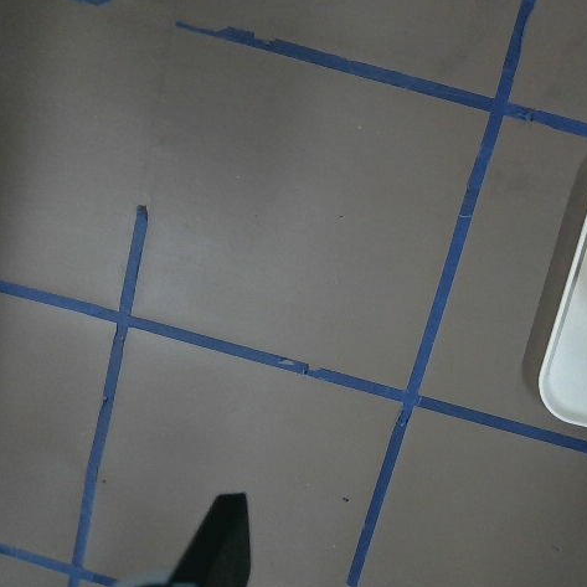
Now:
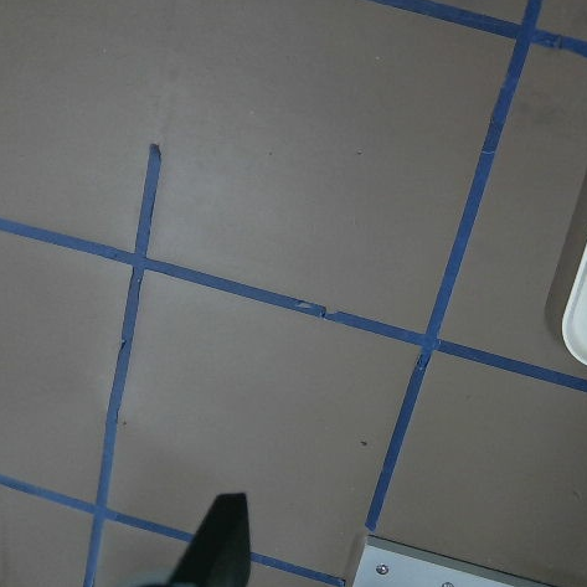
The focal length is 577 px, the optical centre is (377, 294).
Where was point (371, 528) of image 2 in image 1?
[353, 586]
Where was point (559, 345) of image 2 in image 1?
[536, 401]
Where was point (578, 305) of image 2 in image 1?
[554, 362]
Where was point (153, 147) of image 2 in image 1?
[140, 208]
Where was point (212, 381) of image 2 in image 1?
[194, 438]
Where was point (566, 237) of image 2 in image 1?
[541, 297]
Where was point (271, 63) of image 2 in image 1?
[257, 131]
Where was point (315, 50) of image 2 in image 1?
[300, 119]
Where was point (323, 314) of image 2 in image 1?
[305, 371]
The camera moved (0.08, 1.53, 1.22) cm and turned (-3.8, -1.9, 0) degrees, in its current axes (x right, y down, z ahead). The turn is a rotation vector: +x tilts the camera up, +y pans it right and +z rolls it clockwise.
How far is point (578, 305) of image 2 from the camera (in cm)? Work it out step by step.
Match in image 1: (554, 362)
Lens distortion: small
Without the rotation = (554, 362) rotated by (3.8, 1.9, 0) degrees = (574, 324)
Parallax in y = 324 − 305 = 19 px
Pixels from centre = 324 − 294 = 30 px
Depth = (focal length × move down − pixels from centre × move ahead) / parallax = (577 × 1.53 − 30 × 1.22) / 19 = (882.81 − 36.6) / 19 = 846.21 / 19 = 44.5 cm
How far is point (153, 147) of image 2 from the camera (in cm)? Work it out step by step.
Match in image 1: (140, 208)
Lens distortion: small
Without the rotation = (140, 208) rotated by (3.8, 1.9, 0) degrees = (159, 170)
Parallax in y = 170 − 147 = 23 px
Pixels from centre = 170 − 294 = -124 px
Depth = (focal length × move down − pixels from centre × move ahead) / parallax = (577 × 1.53 − (-124) × 1.22) / 23 = (882.81 − (-151.28)) / 23 = 1034.09 / 23 = 45.0 cm
